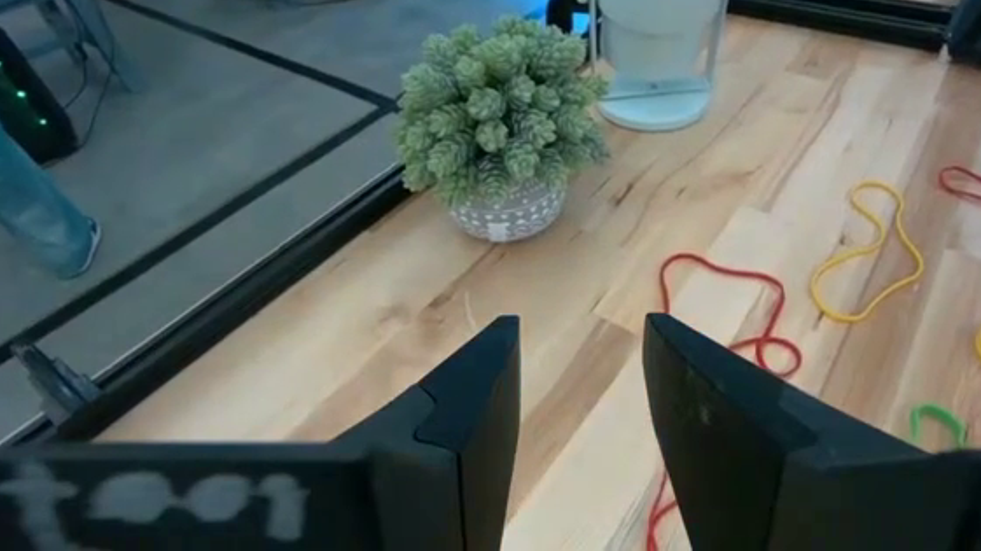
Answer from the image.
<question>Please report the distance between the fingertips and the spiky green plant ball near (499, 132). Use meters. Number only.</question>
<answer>0.235</answer>
